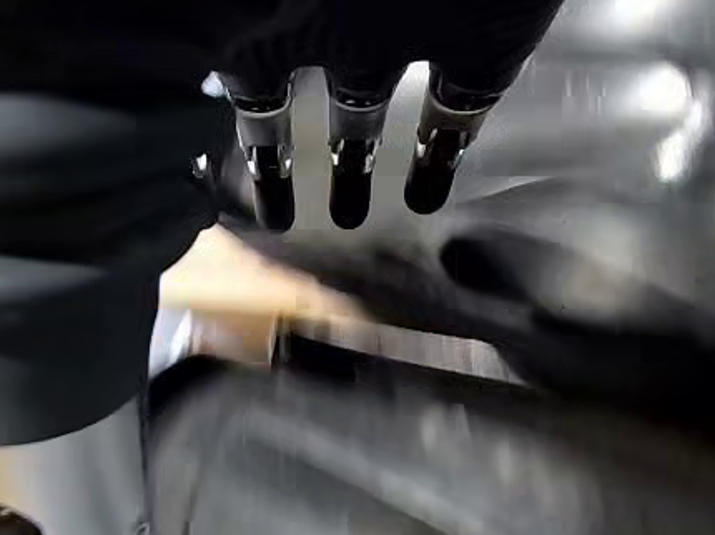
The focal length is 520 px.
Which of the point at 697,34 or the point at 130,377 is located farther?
the point at 697,34

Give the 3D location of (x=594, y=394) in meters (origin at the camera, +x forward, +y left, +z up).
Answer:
(0.144, -0.064, -0.035)

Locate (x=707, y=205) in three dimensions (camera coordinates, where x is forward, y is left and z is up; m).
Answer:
(0.158, -0.099, 0.017)

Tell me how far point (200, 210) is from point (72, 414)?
0.097 feet

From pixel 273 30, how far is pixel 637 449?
129 mm

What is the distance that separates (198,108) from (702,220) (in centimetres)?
15.0

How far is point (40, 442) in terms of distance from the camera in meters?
0.06

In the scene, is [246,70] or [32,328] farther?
[246,70]

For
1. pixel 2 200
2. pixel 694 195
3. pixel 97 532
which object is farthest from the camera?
pixel 694 195

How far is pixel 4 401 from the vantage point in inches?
2.23

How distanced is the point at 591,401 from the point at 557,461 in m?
0.02

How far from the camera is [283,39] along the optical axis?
0.07m

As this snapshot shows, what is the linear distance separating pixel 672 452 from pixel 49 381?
0.14 m

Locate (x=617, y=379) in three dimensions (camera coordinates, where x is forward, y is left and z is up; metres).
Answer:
(0.144, -0.070, -0.030)

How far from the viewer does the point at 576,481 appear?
133 millimetres

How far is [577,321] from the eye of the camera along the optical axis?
154mm

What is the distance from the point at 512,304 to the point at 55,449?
0.13 meters

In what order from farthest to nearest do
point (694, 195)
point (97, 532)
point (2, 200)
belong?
point (694, 195) → point (97, 532) → point (2, 200)

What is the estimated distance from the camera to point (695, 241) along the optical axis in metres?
0.15

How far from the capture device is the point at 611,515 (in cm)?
12.7

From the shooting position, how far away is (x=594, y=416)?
141 millimetres

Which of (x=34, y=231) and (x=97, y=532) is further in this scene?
(x=97, y=532)

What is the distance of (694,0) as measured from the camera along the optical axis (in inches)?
7.36
